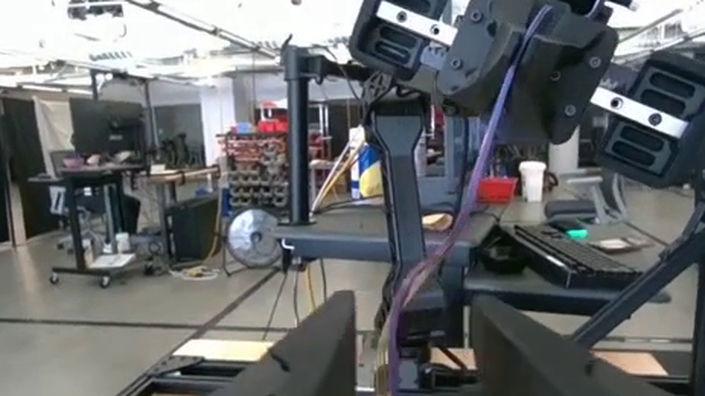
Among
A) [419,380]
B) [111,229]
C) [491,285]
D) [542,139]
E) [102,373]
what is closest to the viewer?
[542,139]

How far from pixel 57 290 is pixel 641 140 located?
170.91 inches

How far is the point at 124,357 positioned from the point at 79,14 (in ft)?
12.471

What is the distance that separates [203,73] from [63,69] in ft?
4.687

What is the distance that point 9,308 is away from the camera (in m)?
3.459

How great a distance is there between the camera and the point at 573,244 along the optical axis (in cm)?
100.6

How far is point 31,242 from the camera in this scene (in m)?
5.222

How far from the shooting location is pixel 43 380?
2410 mm

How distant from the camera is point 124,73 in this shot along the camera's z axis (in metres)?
5.037

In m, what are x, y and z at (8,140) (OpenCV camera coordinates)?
(-3.252, -0.533, 4.820)

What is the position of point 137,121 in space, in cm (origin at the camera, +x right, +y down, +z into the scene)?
(-180.5, -64.2, 427.8)

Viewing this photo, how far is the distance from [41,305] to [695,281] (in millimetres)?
3962

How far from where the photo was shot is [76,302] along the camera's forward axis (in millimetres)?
3500

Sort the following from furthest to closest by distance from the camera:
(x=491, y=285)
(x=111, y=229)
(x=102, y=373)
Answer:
(x=111, y=229)
(x=102, y=373)
(x=491, y=285)

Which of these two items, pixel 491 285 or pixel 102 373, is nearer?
pixel 491 285

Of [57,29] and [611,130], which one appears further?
[57,29]

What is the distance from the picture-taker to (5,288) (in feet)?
12.794

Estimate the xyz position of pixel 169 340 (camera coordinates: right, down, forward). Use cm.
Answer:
(-103.6, 81.2, 279.9)

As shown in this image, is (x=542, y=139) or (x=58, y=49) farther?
(x=58, y=49)

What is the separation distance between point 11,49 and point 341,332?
6146 mm

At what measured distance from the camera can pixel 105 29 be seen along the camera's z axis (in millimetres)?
4998

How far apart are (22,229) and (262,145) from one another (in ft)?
8.409

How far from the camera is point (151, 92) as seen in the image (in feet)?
16.591
